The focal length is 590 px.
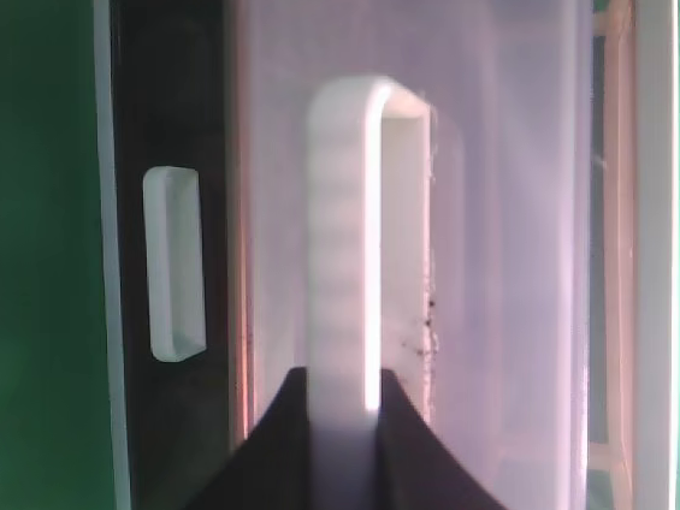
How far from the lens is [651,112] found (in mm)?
234

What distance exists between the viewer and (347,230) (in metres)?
0.088

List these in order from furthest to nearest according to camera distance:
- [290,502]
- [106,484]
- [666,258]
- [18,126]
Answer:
[106,484] > [18,126] > [666,258] > [290,502]

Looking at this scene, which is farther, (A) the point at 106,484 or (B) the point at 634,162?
(A) the point at 106,484

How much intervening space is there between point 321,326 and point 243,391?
0.232m

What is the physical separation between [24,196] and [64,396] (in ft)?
0.343

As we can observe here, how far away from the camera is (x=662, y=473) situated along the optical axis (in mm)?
238

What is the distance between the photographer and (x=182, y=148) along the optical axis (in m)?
0.313

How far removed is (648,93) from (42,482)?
0.329 m

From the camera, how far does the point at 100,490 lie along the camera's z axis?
0.334 m

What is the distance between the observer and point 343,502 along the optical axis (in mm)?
95

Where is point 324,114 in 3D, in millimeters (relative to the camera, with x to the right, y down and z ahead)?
(-2, -22, 90)

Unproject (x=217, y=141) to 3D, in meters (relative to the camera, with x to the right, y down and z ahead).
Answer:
(-0.064, -0.059, 0.306)

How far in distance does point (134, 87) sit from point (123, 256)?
93mm

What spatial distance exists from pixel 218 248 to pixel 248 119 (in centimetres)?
6.9

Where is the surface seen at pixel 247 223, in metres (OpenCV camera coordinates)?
(-0.047, -0.016, 0.300)

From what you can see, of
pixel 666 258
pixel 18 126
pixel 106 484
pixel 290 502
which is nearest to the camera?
pixel 290 502

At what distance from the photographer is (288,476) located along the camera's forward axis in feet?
0.259

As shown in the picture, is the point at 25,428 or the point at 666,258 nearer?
the point at 666,258

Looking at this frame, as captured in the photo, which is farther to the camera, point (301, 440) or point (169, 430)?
point (169, 430)

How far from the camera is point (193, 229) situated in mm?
311

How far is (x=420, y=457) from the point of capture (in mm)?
84

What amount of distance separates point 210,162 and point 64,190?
78 mm
